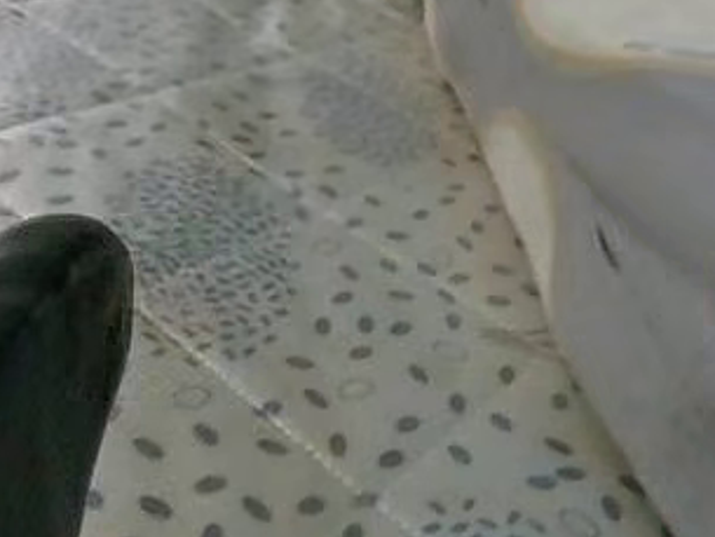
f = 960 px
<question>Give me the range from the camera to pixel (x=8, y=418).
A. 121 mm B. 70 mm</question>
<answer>B. 70 mm</answer>
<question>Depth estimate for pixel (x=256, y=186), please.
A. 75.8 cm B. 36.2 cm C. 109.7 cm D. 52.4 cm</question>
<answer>B. 36.2 cm</answer>
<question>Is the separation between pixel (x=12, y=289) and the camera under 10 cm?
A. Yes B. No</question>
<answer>A. Yes</answer>
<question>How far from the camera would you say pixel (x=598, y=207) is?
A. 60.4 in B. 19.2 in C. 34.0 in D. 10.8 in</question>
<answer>D. 10.8 in</answer>
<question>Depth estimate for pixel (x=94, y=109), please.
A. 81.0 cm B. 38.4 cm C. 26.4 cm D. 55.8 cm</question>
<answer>B. 38.4 cm</answer>
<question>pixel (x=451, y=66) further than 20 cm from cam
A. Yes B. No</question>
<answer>A. Yes</answer>
